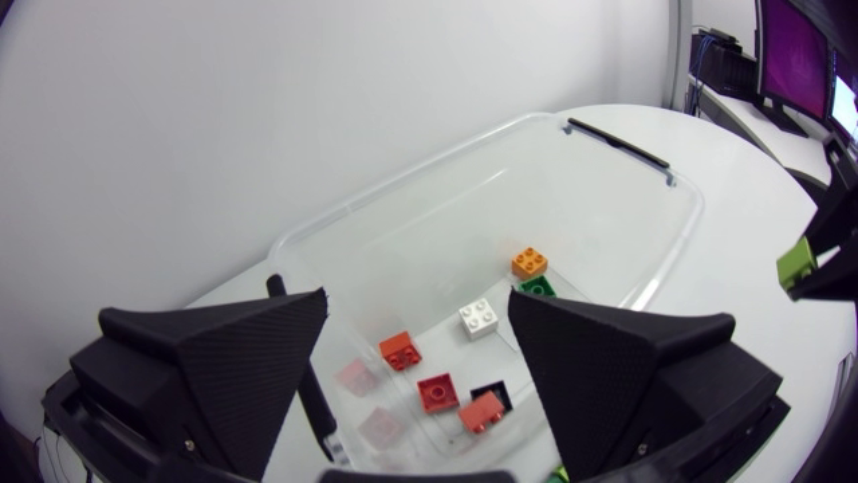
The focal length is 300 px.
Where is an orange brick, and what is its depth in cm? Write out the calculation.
Pixel: (528, 262)
Endpoints: (512, 271), (544, 256)
Size in pixels = √((544 - 512)² + (271 - 256)²) = 35 px
True size ≈ 4.1 cm
Depth = focal length · true size / size in pixels = 300 · 4.1 / 35 = 35.1 cm
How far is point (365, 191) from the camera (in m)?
0.223
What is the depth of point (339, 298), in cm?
24.2
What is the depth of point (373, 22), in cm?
38.3
